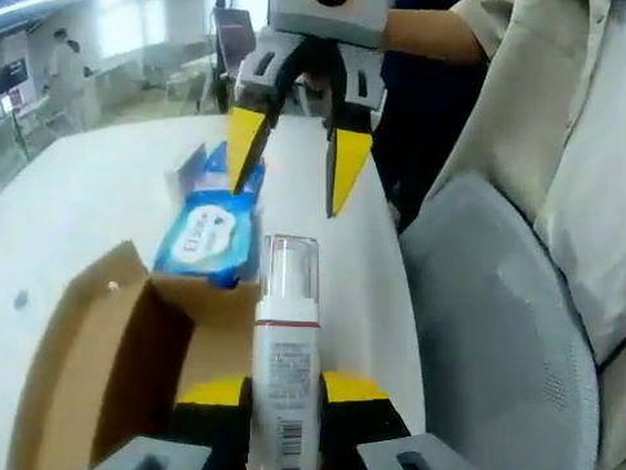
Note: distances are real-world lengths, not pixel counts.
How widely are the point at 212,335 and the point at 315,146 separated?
1.586ft

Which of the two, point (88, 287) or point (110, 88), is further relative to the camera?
point (110, 88)

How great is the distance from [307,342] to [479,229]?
11.76 inches

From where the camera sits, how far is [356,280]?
0.350m

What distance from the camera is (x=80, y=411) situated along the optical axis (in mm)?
127

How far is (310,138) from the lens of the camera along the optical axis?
2.126 ft

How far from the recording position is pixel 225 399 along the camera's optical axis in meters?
0.080

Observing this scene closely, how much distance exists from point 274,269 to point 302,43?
0.151 m

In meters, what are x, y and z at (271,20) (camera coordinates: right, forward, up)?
(-0.024, 0.147, 0.153)

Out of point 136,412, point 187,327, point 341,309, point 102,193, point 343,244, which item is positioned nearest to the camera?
point 136,412

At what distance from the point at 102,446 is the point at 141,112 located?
3887 millimetres

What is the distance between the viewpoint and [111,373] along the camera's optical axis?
0.480 ft

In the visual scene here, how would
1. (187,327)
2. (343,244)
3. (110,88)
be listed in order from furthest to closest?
(110,88) > (343,244) > (187,327)

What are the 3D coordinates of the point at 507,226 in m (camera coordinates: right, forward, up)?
(0.231, 0.262, 0.015)

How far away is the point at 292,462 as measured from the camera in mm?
79

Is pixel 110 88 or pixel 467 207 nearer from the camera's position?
pixel 467 207

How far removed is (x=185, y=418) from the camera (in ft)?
0.207

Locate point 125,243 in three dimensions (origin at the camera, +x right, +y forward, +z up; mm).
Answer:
(-176, 214, -5)

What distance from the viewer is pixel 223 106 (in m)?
0.928

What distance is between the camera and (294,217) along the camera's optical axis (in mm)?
427

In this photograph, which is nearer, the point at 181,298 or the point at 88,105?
the point at 181,298

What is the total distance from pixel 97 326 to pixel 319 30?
0.333 meters

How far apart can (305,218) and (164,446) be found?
15.36 inches
